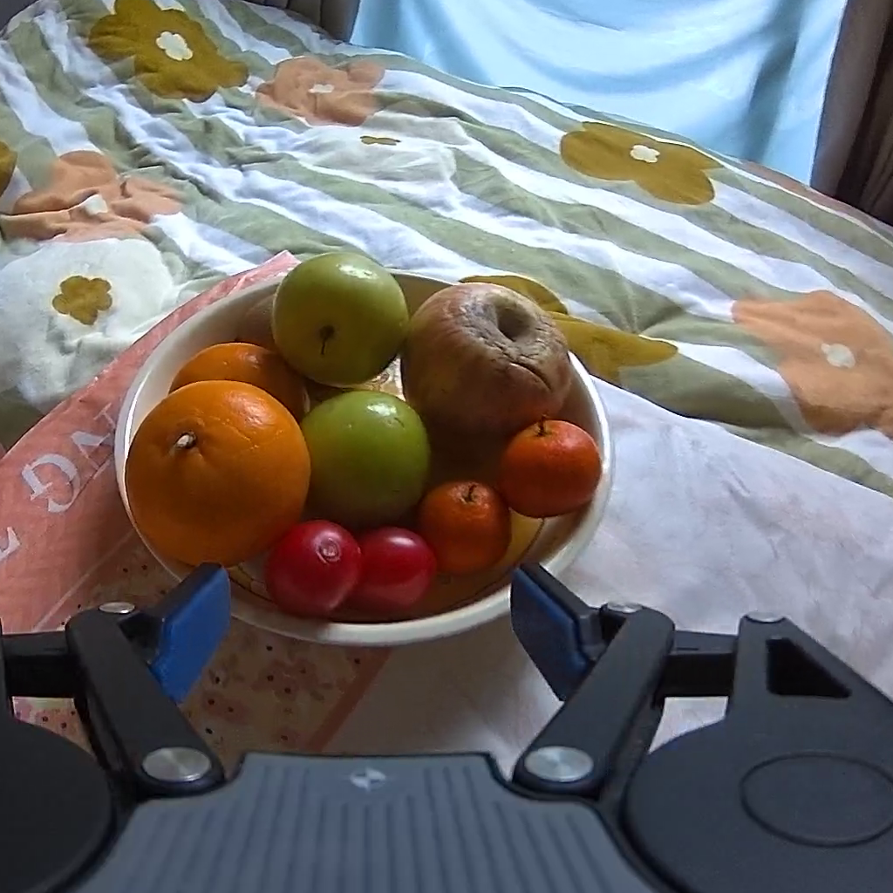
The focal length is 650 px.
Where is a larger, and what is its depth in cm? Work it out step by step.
Pixel: (218, 473)
Opposite edges: (204, 381), (229, 566)
Size in the image = sqrt((229 - 204)**2 + (566 - 381)**2) = 187 px
Physical size ~ 5.9 cm
Depth = focal length * physical size / size in the image = 650 * 5.9 / 187 = 20.5 cm
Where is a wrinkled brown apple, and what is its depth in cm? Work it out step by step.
Pixel: (488, 357)
Opposite edges: (403, 350), (571, 367)
Size in the image = sqrt((571 - 403)**2 + (367 - 350)**2) = 169 px
Physical size ~ 6.8 cm
Depth = focal length * physical size / size in the image = 650 * 6.8 / 169 = 26.2 cm
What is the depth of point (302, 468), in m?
0.202
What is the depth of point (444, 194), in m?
0.840
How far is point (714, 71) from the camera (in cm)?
113.2
